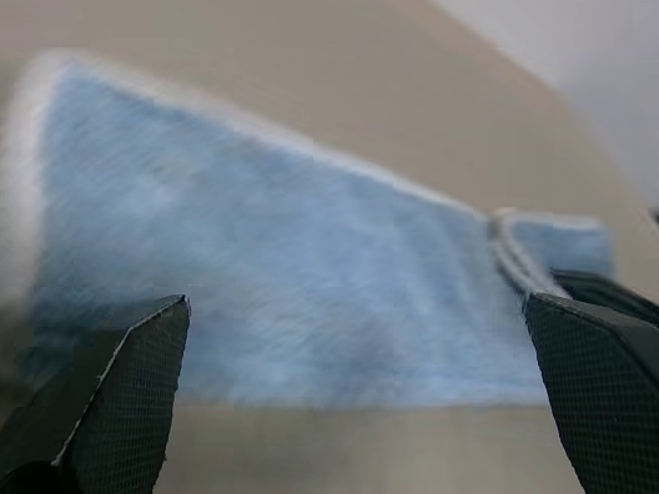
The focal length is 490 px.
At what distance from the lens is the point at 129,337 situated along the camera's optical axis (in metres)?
0.07

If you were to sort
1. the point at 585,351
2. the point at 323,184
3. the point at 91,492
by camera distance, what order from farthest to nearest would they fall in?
the point at 323,184
the point at 585,351
the point at 91,492

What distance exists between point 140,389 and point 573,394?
0.07m

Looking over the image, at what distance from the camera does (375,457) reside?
13.7 cm

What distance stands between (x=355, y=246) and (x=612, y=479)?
12.1 cm

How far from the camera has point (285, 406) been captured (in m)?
0.13

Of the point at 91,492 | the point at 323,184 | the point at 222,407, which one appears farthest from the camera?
the point at 323,184

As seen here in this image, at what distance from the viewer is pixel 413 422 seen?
0.15 metres

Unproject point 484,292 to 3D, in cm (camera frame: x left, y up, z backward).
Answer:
(-7.3, -2.2, -23.3)

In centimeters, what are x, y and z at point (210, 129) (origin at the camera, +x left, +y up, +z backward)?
(3.8, 3.7, -15.6)

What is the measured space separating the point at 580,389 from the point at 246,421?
0.07 metres

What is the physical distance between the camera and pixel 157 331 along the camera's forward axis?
3.25 inches

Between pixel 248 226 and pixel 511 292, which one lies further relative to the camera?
pixel 511 292

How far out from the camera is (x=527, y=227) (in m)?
0.30

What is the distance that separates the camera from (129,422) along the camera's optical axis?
0.226 feet

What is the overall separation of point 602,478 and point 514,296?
0.19m

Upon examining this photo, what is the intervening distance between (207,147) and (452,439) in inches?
4.84

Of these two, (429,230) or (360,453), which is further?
(429,230)

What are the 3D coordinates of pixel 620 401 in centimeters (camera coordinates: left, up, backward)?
(-4.2, -2.2, -7.1)

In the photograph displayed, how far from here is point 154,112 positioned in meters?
0.14

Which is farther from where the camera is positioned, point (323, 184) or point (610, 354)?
point (323, 184)

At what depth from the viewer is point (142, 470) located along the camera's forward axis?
74mm

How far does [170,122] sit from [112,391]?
0.10 meters
